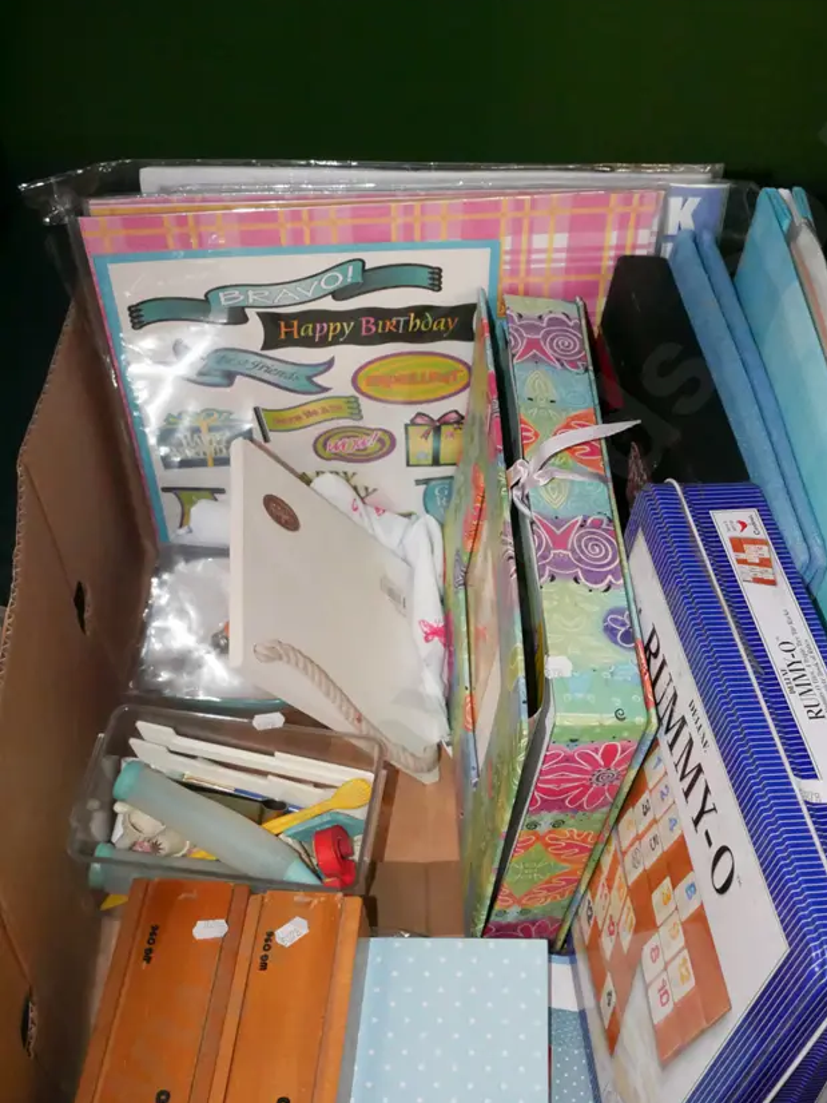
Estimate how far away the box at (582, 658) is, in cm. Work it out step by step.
Endpoints: (574, 300), (557, 940)
True span ≈ 35.8 cm
Span in the image = √((574 − 557)² + (940 − 300)²) = 640 px
Focal length ≈ 1350 px
Depth = focal length × true span ÷ span in the image = 1350 × 35.8 ÷ 640 = 75.5 cm
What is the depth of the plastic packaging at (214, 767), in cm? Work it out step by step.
Endpoints: (82, 790), (376, 830)
True span ≈ 17.3 cm
Span in the image = √((376 − 82)² + (830 − 790)²) = 297 px
Depth = focal length × true span ÷ span in the image = 1350 × 17.3 ÷ 297 = 78.6 cm
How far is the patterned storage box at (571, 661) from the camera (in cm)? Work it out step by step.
Endpoints: (575, 302), (555, 943)
True span ≈ 35.8 cm
Span in the image = √((575 − 555)² + (943 − 302)²) = 641 px
Depth = focal length × true span ÷ span in the image = 1350 × 35.8 ÷ 641 = 75.4 cm
